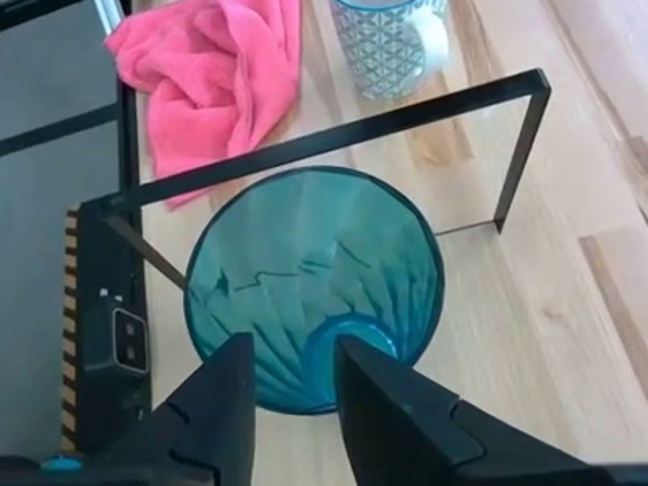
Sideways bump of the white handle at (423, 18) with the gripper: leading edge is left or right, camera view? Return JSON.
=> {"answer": "right"}
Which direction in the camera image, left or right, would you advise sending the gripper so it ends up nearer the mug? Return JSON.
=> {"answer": "right"}
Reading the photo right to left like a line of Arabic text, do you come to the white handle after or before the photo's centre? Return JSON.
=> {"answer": "before"}
